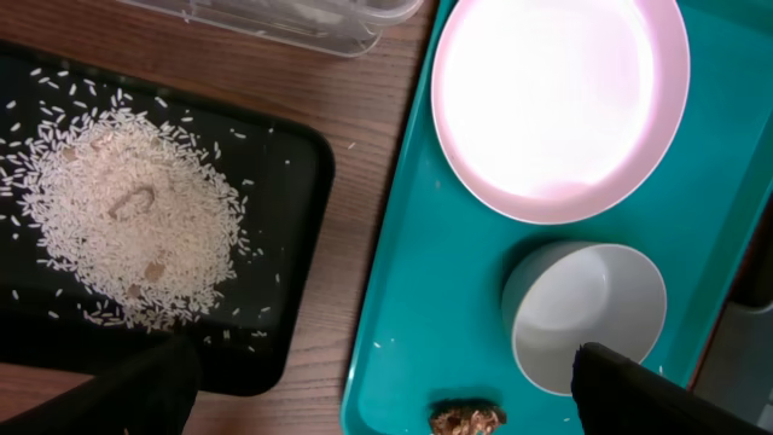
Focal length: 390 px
So, the teal tray at [430, 355] or the white bowl at [583, 296], which would you say is closer to the gripper's fingertips?
(A) the teal tray
(B) the white bowl
Answer: A
is the white bowl at [583, 296] left or right of the brown food scrap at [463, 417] in this picture?
(A) right
(B) left
Answer: A
To get the white bowl at [583, 296] to the brown food scrap, which way does it have to go in the frame: down or up?
(A) down
(B) up
Answer: A
Would the gripper's fingertips stop short of the brown food scrap on a forward move of 8 centimetres?
(A) Yes
(B) No
Answer: A
